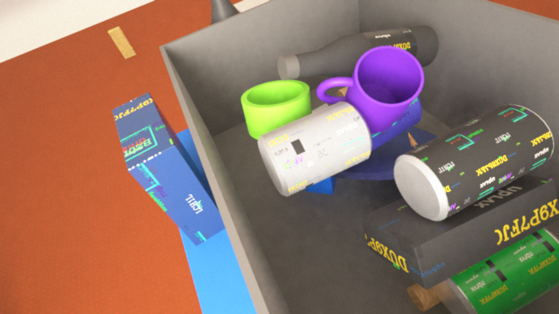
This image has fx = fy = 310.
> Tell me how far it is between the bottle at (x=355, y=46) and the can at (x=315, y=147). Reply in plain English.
About 16.2 cm.
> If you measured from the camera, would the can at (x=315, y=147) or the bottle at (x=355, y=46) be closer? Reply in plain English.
The can sits closer.
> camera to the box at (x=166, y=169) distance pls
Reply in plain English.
Depth: 38.8 cm.
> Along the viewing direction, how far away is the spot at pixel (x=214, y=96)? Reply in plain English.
Roughly 62.1 cm.
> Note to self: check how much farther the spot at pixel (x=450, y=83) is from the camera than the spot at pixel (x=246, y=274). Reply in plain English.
It's 28.2 cm deeper.
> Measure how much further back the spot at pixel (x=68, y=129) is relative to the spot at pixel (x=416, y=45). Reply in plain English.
Close to 193.2 cm.
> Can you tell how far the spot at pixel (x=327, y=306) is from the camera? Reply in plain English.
Roughly 39.1 cm.
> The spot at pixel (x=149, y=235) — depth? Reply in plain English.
Roughly 148.5 cm from the viewpoint.
